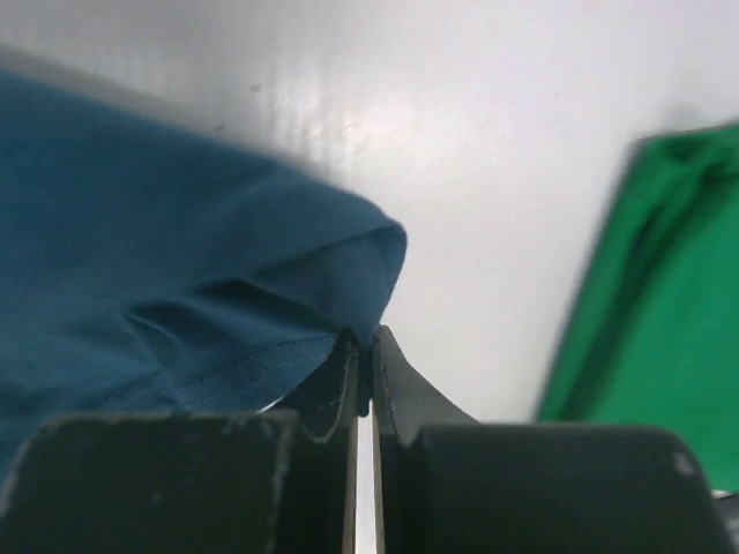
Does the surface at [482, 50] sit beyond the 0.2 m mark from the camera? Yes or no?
no
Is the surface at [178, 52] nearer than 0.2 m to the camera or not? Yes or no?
yes
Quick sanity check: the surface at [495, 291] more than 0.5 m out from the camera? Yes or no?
no
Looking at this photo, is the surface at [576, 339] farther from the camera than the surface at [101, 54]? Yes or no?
yes
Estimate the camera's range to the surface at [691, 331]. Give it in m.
Roughly 0.215 m.
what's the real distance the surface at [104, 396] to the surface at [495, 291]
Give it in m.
Looks like 0.162 m.
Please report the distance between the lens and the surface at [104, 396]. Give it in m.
Approximately 0.163 m.
